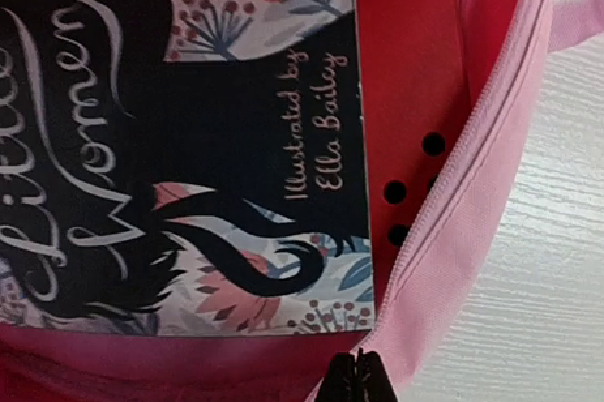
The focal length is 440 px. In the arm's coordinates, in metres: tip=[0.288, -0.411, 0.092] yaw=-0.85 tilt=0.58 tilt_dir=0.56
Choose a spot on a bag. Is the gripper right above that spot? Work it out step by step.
Bag: pixel (46, 396)
Spot straight below the gripper: (350, 327)
Error right in the picture ≈ -0.129 m
Error up in the picture ≈ -0.049 m
Picture right, in the arm's axes = (cos(yaw), sin(yaw)) = (cos(-0.85), sin(-0.85)) = (0.660, -0.751)
Picture up, in the arm's axes = (-sin(yaw), cos(yaw)) = (0.751, 0.660)
Move = error right × picture right + error up × picture up = -0.129 × (0.660, -0.751) + (-0.049) × (0.751, 0.660) = (-0.122, 0.065) m
Target = tip + move = (0.288, -0.411) + (-0.122, 0.065) = (0.166, -0.346) m
Length of the move = √((-0.122)² + 0.065²) = 0.138 m
Lined up (within 0.02 m)? 0.138 ≥ 0.02, so no
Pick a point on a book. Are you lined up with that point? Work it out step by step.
Book: pixel (161, 157)
Spot straight below the gripper: (350, 327)
Error right in the picture ≈ -0.056 m
Error up in the picture ≈ 0.051 m
Picture right, in the arm's axes = (cos(yaw), sin(yaw)) = (cos(-0.85), sin(-0.85)) = (0.660, -0.751)
Picture up, in the arm's axes = (-sin(yaw), cos(yaw)) = (0.751, 0.660)
Move = error right × picture right + error up × picture up = -0.056 × (0.660, -0.751) + 0.051 × (0.751, 0.660) = (0.001, 0.076) m
Target = tip + move = (0.288, -0.411) + (0.001, 0.076) = (0.289, -0.335) m
Length of the move = √(0.001² + 0.076²) = 0.076 m
Lined up (within 0.02 m)? 0.076 ≥ 0.02, so no
